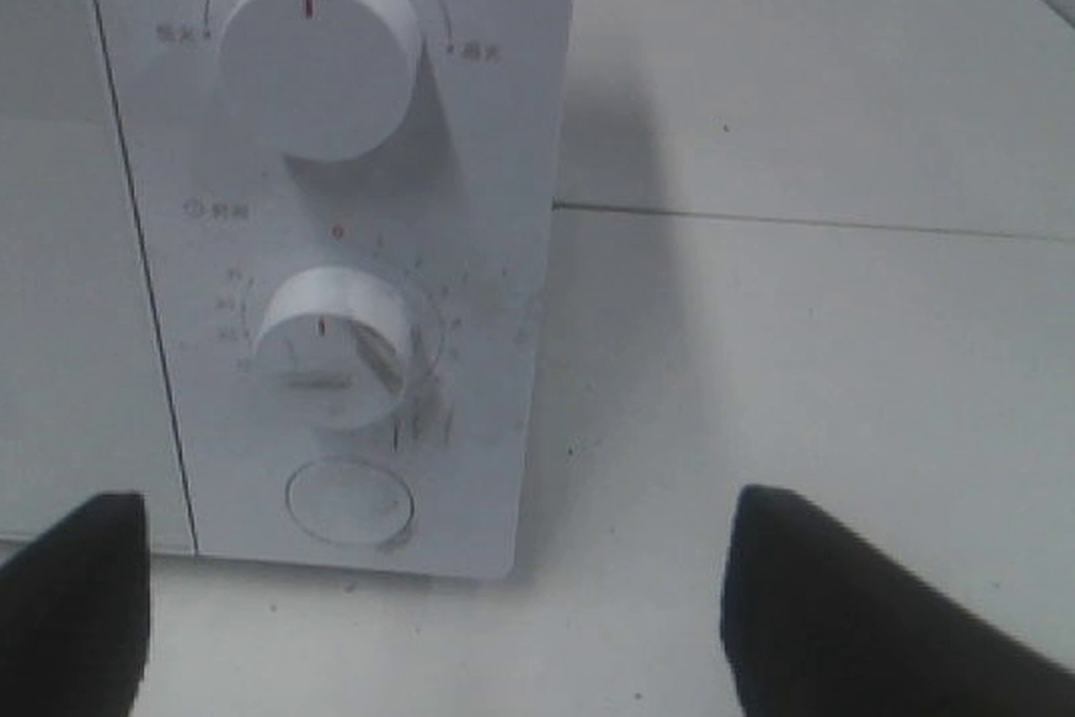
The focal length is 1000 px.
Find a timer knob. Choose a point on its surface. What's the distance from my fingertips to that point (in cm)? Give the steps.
Where the fingertips would meet: pixel (439, 562), depth ≈ 12.0 cm
Timer knob: pixel (321, 41), depth ≈ 18.1 cm
Forward = object depth - fingertip depth = 18.1 - 12.0 = 6.1 cm
Right of the fingertips ≈ -2.1 cm
Down from the fingertips ≈ -7.8 cm
Total distance = √(forward² + right² + down²) = √(6.1² + (-2.1)² + (-7.8)²) = 10.1 cm
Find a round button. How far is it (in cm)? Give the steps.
Position in the image: (347, 501)
Edge pixels: (287, 502), (411, 502)
Size in the image = 411 - 287 = 124 px
Physical size ≈ 3.5 cm
Distance from the camera = focal length × physical size / size in the image = 1000 × 3.5 / 124 = 28.2 cm
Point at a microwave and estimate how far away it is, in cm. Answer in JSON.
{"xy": [179, 145], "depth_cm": 21.5}
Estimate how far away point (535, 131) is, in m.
0.206
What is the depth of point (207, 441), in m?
0.269
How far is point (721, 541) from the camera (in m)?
0.333
